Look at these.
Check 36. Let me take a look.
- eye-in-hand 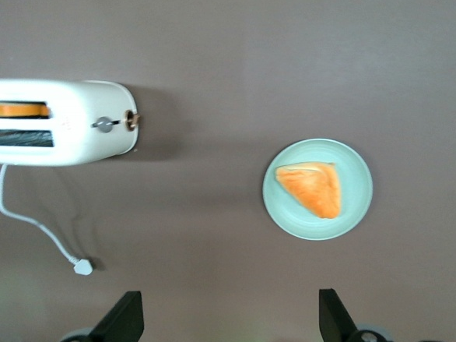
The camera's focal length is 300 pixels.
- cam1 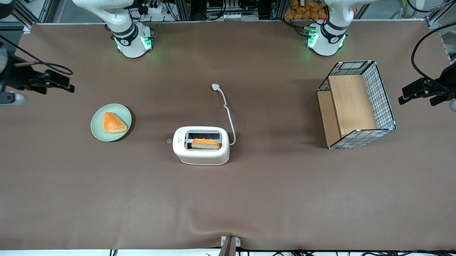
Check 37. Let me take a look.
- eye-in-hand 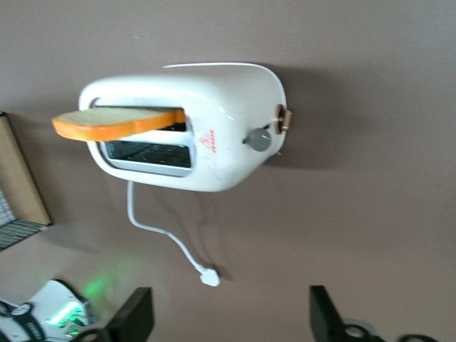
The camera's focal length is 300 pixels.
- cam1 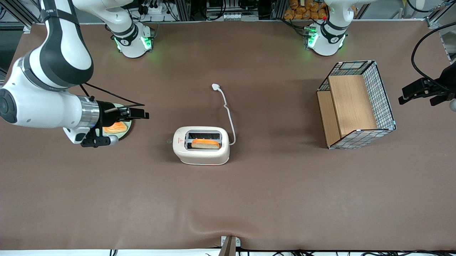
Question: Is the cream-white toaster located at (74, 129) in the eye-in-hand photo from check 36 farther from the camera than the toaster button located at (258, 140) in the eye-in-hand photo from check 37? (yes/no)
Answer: Yes

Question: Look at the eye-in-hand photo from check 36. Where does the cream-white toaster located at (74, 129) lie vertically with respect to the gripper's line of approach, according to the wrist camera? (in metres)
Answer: Up 0.097 meters

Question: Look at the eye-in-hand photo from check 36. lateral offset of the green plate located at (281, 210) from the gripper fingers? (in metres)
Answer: Right 0.066 meters

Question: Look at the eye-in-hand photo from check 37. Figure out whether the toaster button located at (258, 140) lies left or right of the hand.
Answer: Right

